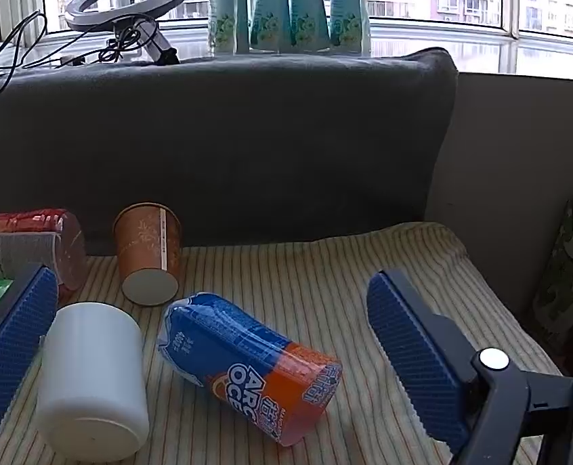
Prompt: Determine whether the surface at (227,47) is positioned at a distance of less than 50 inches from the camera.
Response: yes

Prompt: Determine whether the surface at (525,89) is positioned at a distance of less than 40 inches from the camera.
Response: yes

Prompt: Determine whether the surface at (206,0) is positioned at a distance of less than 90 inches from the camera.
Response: yes

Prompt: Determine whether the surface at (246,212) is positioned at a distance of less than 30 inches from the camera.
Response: yes

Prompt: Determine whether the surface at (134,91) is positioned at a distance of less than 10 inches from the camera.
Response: no

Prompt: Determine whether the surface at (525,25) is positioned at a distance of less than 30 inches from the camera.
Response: no

